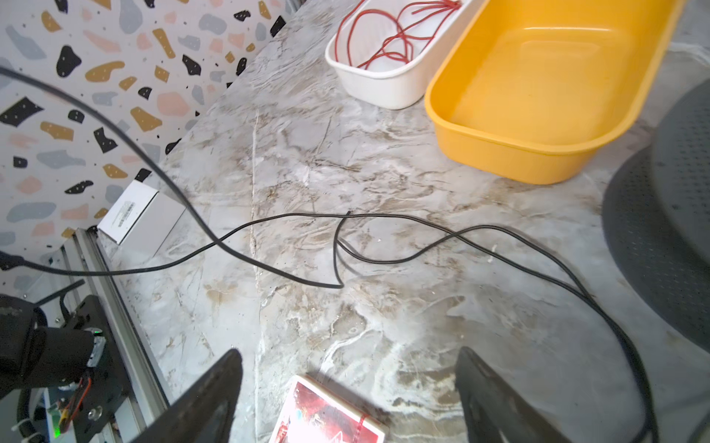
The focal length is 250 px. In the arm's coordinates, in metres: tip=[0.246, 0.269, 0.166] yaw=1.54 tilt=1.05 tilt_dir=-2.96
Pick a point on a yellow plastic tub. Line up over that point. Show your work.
Yellow plastic tub: pixel (499, 159)
Spot straight below the gripper: (406, 372)
Error right in the picture ~ 0.113 m
Error up in the picture ~ 0.160 m
Picture right, in the arm's axes = (cos(yaw), sin(yaw)) = (cos(1.54), sin(1.54)) = (0.031, 1.000)
Picture up, in the arm's axes = (-sin(yaw), cos(yaw)) = (-1.000, 0.031)
Move = error right * picture right + error up * picture up = 0.113 * (0.031, 1.000) + 0.160 * (-1.000, 0.031) = (-0.156, 0.118) m
New position = tip + move = (0.246, 0.269) + (-0.156, 0.118) = (0.090, 0.387) m
Length of the move = sqrt((-0.156)**2 + 0.118**2) = 0.196 m
Lined up already (within 0.02 m)? 0.196 >= 0.02, so no
